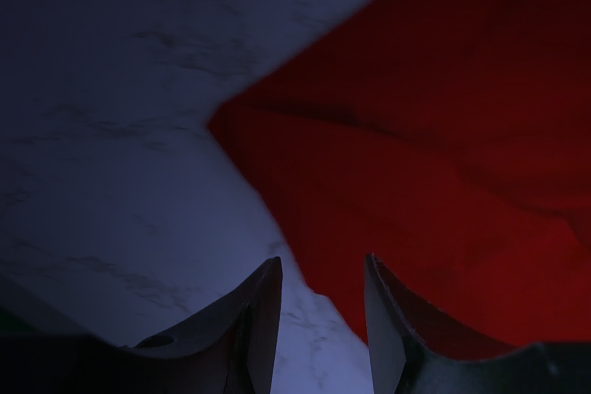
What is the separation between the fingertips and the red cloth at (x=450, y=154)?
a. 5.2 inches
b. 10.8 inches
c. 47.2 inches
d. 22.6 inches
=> a. 5.2 inches
